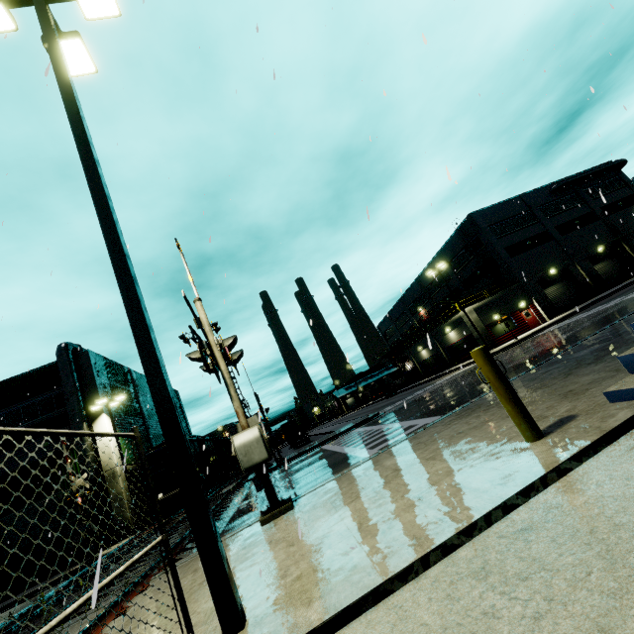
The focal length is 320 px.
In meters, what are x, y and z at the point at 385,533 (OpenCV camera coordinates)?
(0.70, 2.19, 3.21)

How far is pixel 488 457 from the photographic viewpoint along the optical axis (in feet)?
12.7

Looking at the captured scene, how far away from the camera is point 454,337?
1441 inches

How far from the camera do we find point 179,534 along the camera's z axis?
38.9ft

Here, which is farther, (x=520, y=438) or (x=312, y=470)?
(x=312, y=470)

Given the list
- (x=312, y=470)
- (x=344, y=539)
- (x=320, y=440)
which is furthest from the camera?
(x=320, y=440)

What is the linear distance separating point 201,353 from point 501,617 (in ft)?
20.0

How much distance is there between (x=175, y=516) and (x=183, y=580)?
57.9 feet

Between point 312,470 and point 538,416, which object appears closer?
point 538,416

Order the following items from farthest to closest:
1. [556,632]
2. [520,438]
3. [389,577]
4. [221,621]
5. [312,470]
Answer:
[312,470] > [520,438] > [221,621] > [389,577] > [556,632]

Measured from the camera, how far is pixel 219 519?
35.8 ft

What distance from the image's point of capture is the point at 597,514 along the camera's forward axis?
7.10 ft

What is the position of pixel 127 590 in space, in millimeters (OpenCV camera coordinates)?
(-3282, 4739, 5484)

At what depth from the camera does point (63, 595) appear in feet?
32.7

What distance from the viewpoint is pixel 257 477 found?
258 inches

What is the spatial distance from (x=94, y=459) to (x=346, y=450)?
2065 centimetres

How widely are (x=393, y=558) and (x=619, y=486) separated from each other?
1799 mm

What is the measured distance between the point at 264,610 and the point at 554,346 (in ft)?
49.6

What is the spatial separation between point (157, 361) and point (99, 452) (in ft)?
89.9

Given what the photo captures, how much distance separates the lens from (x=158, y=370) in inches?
135

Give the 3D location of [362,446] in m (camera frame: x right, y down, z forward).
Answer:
(1.76, 5.04, 12.36)

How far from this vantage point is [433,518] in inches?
119

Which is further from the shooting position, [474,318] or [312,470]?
[474,318]
